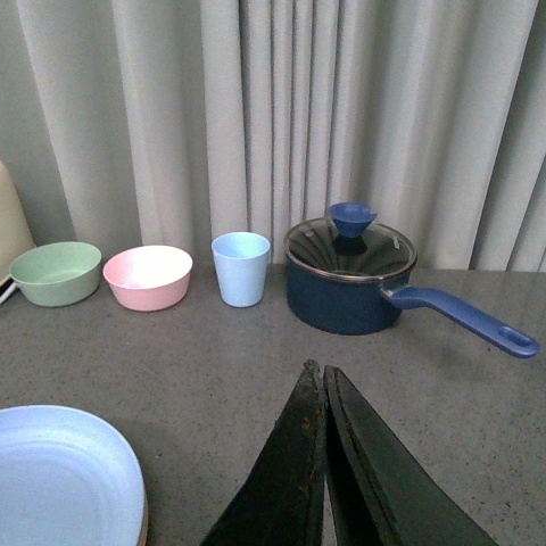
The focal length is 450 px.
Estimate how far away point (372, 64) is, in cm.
58.4
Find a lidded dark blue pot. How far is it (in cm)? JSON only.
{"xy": [350, 276], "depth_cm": 51.2}
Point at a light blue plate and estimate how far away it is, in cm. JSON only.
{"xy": [17, 478], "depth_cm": 36.4}
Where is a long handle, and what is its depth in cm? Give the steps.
Pixel: (472, 320)
Edges: (382, 284), (539, 348)
Size in pixels = √((539 - 382)² + (348 - 284)²) = 170 px
Actual size ≈ 17.6 cm
Distance = focal length · actual size / size in pixels = 450 · 17.6 / 170 = 46.6 cm
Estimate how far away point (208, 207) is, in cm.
68.9
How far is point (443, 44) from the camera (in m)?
0.564
